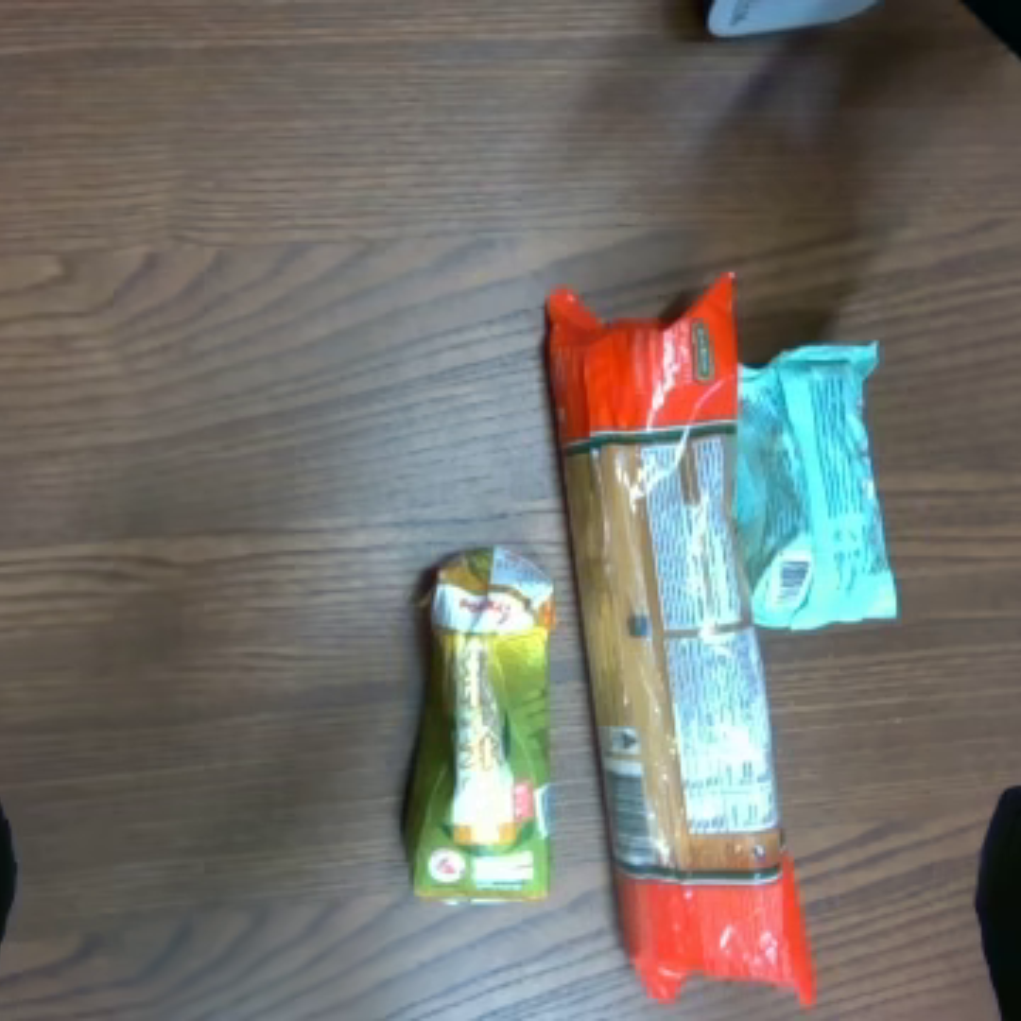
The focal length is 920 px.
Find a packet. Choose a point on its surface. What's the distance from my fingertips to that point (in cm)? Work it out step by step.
Where the fingertips would meet: pixel (472, 839), depth ≈ 9.5 cm
Packet: pixel (642, 372), depth ≈ 37.1 cm
Forward = object depth - fingertip depth = 37.1 - 9.5 = 27.6 cm
Right of the fingertips ≈ 6.6 cm
Down from the fingertips ≈ -9.0 cm
Straight-line distance = sqrt(forward^2 + right^2 + down^2) = sqrt(27.6^2 + 6.6^2 + (-9.0)^2) = 29.8 cm
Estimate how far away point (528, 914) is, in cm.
40.6
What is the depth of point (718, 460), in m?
0.37
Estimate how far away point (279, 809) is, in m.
0.39
